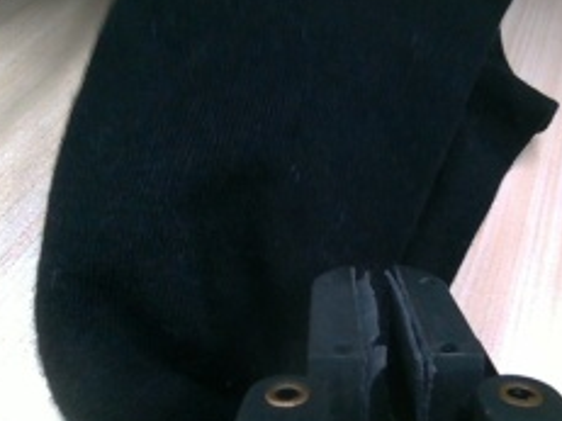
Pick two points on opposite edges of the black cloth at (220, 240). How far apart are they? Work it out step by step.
Physical size ≈ 11.1 cm
Opposite edges: (42, 240), (470, 240)
Size in the image = 470 - 42 = 428 px
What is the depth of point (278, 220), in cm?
12.1
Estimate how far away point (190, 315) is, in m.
0.097
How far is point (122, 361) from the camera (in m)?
0.092
